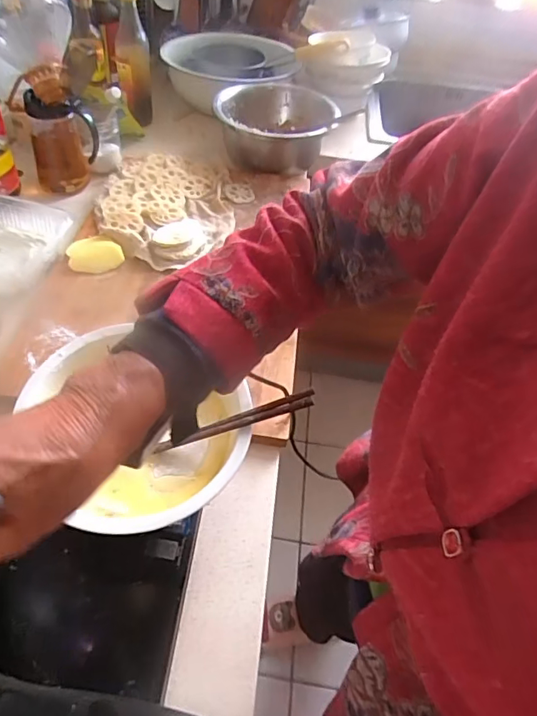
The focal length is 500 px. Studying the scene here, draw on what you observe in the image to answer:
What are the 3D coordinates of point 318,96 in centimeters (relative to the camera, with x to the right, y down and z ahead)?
(9.7, -52.3, 98.8)

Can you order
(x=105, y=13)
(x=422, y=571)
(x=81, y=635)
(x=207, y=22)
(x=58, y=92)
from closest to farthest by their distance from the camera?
1. (x=422, y=571)
2. (x=81, y=635)
3. (x=58, y=92)
4. (x=105, y=13)
5. (x=207, y=22)

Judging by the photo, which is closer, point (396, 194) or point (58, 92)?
point (396, 194)

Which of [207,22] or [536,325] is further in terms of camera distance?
[207,22]

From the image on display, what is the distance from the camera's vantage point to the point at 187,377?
280 mm

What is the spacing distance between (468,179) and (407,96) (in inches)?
53.12

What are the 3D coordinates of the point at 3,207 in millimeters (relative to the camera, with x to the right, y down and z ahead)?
(-408, -232, 731)

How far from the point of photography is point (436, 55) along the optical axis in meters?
1.325

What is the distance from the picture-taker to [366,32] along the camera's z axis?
3.619ft

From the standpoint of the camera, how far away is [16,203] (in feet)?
2.366

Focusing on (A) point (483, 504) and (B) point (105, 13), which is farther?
(B) point (105, 13)

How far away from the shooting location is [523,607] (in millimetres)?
202

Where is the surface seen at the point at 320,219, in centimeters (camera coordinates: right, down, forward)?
(3.3, -9.0, 32.4)

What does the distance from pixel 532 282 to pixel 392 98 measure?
140.1cm

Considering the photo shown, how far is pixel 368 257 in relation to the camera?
30.8 cm

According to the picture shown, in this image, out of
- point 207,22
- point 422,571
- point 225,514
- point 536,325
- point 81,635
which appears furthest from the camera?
point 207,22

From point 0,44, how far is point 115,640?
2.719ft

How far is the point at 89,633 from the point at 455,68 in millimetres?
1533

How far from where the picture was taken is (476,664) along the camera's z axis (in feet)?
0.706

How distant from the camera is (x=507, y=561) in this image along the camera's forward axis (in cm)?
21.0

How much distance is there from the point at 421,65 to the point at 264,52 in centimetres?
50.0

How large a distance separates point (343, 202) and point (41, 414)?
8.39 inches

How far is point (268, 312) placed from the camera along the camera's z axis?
1.000 ft
